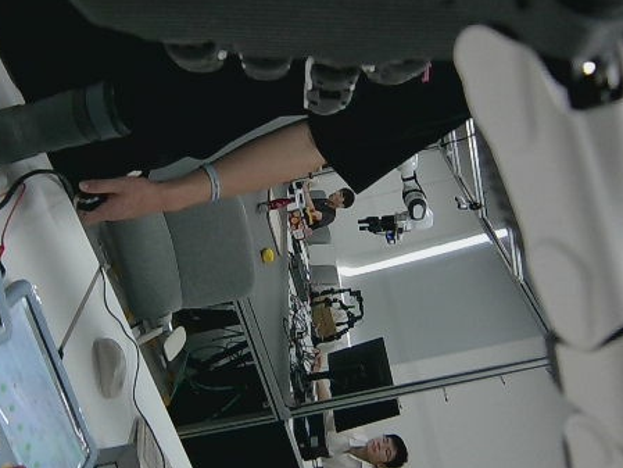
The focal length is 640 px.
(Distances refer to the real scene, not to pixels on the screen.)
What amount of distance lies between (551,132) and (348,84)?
88mm

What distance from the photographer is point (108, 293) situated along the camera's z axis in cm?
107.0

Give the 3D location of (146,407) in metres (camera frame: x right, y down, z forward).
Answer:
(-0.290, 0.304, 1.119)

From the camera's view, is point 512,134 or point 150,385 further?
point 150,385

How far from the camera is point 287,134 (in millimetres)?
1023

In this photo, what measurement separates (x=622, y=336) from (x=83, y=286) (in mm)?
946

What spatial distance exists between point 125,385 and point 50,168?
1.237 feet

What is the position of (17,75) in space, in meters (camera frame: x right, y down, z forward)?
(-0.443, -0.238, 0.933)

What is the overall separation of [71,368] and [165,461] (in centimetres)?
31.4

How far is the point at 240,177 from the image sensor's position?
1020 millimetres

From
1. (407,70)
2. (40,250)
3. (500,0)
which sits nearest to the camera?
(500,0)

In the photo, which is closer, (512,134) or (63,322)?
(512,134)

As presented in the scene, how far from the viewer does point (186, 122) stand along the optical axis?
962 millimetres

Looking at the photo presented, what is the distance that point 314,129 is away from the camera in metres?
1.009

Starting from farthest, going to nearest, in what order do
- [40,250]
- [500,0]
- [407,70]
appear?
[40,250]
[407,70]
[500,0]

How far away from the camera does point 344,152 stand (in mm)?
1016

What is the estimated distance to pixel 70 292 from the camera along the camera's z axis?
0.944 meters

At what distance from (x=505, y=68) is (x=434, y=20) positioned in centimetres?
1.3

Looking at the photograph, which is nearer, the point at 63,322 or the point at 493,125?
the point at 493,125

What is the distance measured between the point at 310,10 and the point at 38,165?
3.096 ft

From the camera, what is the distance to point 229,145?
104.0 cm

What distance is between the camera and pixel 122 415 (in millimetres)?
1028

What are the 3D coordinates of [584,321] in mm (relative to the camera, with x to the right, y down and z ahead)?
(58, 18, 140)
